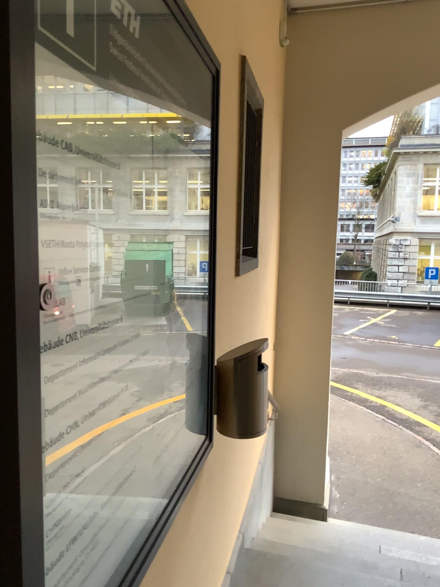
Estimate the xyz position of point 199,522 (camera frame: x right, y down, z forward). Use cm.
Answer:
(-7, 78, 161)

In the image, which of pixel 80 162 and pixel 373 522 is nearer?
pixel 80 162

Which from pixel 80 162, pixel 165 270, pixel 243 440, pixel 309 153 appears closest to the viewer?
pixel 80 162

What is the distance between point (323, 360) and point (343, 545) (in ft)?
5.01

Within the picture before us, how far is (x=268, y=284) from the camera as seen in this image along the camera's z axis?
3.04 m

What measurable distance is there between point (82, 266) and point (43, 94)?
0.23 m

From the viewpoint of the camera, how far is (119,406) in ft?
2.74

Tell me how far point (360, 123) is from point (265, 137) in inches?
60.1

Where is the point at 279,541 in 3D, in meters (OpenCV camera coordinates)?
(0.34, 1.44, 2.74)

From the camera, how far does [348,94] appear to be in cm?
379

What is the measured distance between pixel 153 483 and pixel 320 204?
327cm

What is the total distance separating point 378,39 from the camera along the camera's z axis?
3695mm

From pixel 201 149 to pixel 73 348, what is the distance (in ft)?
2.51

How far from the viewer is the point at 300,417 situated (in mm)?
4113

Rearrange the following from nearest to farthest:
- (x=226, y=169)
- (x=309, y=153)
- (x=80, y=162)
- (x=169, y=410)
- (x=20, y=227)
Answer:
(x=20, y=227) → (x=80, y=162) → (x=169, y=410) → (x=226, y=169) → (x=309, y=153)

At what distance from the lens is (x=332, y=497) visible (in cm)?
463

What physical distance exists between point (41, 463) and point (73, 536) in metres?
0.20

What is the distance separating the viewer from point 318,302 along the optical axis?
13.2 ft

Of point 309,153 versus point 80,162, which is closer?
point 80,162

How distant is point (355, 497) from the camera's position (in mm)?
4656

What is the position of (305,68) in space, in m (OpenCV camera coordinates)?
(0.68, -1.74, 3.87)

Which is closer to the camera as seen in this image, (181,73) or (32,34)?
(32,34)

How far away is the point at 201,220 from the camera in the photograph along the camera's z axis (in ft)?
4.33
